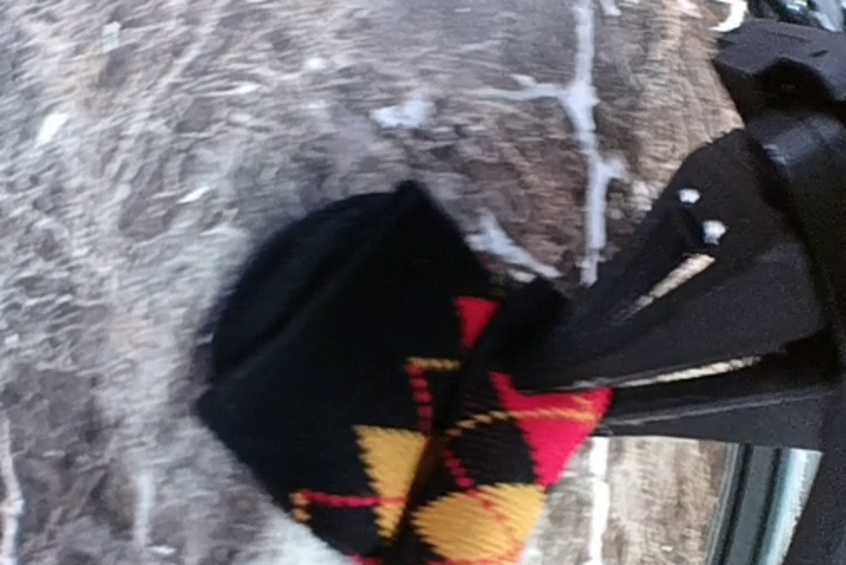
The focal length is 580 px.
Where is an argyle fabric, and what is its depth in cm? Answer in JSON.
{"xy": [364, 394], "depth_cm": 12.6}
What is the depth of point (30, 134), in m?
0.12
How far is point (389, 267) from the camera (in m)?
0.13
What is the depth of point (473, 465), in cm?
12.3
